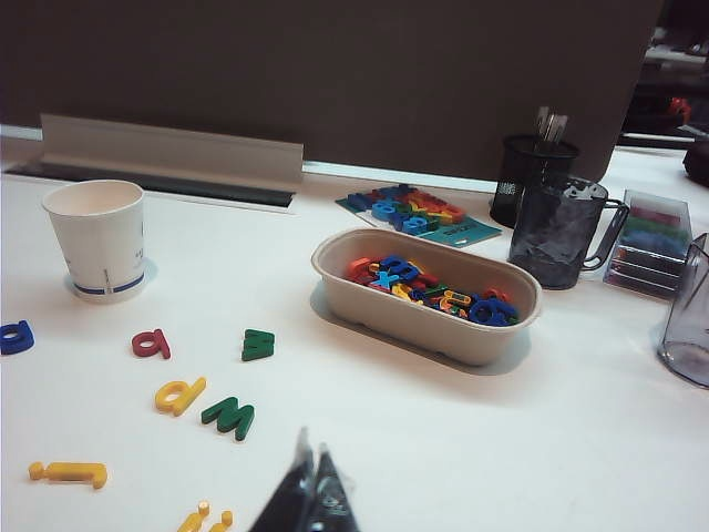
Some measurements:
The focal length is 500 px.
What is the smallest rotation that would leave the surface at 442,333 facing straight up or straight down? 74 degrees
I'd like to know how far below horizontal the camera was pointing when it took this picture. 29 degrees
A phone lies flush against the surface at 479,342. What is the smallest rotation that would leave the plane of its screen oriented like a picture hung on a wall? 20 degrees
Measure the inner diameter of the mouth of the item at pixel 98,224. 6.8 centimetres
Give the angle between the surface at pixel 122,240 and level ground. 82 degrees
